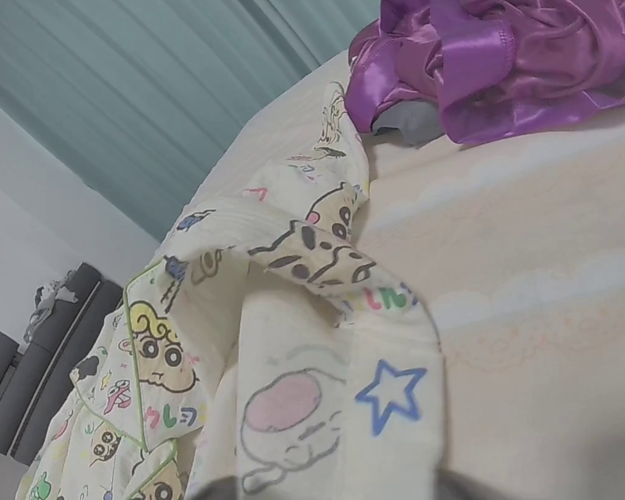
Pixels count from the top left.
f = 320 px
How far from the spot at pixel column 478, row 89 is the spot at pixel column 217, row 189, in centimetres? Approximately 51.3 centimetres.
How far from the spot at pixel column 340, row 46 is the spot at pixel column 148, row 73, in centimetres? Approximately 94.7 centimetres.
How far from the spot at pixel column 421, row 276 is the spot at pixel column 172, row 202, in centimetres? Approximately 212.9 centimetres.
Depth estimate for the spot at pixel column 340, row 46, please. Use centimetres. Approximately 128.0 centimetres.
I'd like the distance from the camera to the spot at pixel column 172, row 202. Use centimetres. Approximately 200.0 centimetres.
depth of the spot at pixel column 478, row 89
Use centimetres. Approximately 14.8 centimetres.
